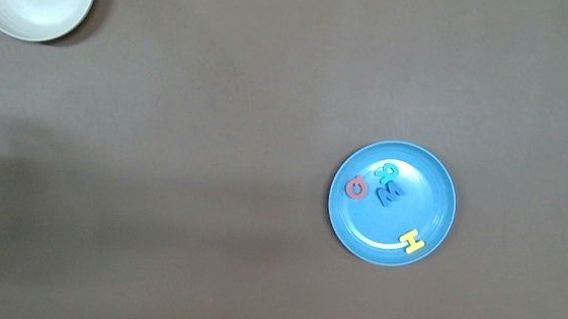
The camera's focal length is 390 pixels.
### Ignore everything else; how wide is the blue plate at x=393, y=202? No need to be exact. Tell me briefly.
0.20 m or so.

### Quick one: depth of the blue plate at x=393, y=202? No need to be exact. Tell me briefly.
The blue plate at x=393, y=202 sits about 0.63 m away.

